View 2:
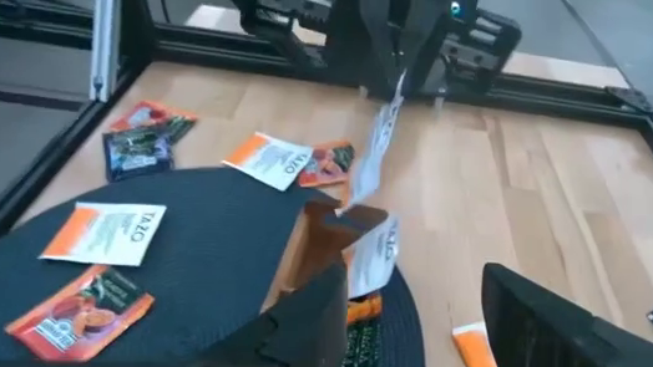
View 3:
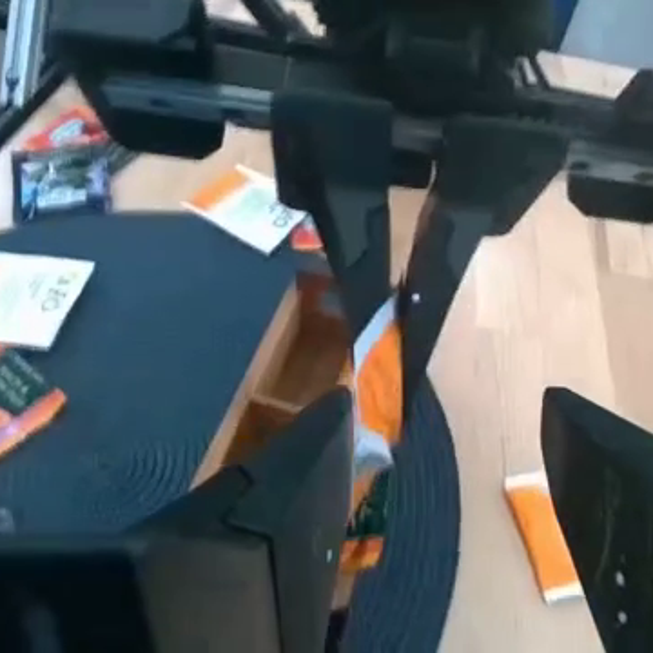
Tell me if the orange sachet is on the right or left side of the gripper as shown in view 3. right
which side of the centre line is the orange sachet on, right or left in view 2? right
